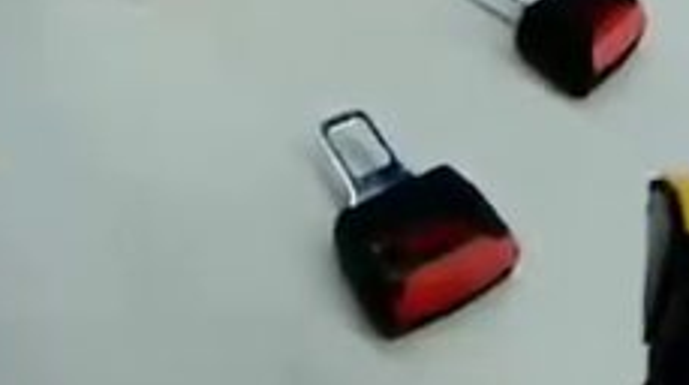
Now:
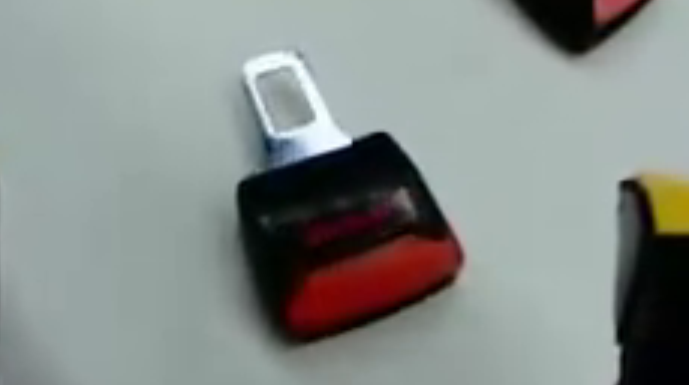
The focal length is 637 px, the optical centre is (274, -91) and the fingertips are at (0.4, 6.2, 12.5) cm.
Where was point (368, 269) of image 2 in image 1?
[448, 270]
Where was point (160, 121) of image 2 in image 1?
[243, 175]
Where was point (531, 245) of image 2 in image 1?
[568, 248]
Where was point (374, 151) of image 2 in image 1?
[440, 180]
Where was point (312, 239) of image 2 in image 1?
[404, 251]
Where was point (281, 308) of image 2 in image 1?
[380, 310]
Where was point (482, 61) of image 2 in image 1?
[501, 109]
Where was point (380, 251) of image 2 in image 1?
[455, 255]
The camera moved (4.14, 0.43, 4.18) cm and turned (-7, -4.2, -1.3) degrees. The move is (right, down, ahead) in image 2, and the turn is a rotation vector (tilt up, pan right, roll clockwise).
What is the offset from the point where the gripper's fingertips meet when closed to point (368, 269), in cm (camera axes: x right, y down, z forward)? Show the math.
In image 1: (448, 270)
Lens distortion: too large to triangulate
Depth ≈ 13.3 cm
Right of the camera ≈ 2.2 cm
Down from the camera ≈ 8.6 cm
Offset = (right, down, depth) - fingertips = (2.2, 8.6, 13.3) - (0.4, 6.2, 12.5) = (1.8, 2.4, 0.8) cm
Between the fingers? no
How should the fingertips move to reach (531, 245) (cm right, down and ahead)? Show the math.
In image 1: (568, 248)
Lens distortion: too large to triangulate
Depth ≈ 15.1 cm
Right of the camera ≈ 7.2 cm
Down from the camera ≈ 9.5 cm
Offset = (right, down, depth) - fingertips = (7.2, 9.5, 15.1) - (0.4, 6.2, 12.5) = (6.8, 3.3, 2.6) cm
Between the fingers? no
